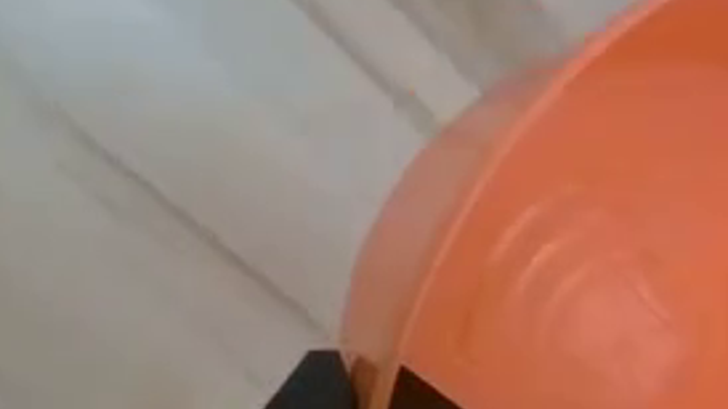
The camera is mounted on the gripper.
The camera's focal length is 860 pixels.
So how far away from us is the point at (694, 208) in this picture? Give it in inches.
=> approximately 6 in
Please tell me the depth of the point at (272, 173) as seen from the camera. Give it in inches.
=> approximately 9 in
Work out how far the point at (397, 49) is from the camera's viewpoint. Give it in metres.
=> approximately 0.24 m
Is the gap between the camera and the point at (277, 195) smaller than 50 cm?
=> yes
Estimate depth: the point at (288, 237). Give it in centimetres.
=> approximately 23 cm
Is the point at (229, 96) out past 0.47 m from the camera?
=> no
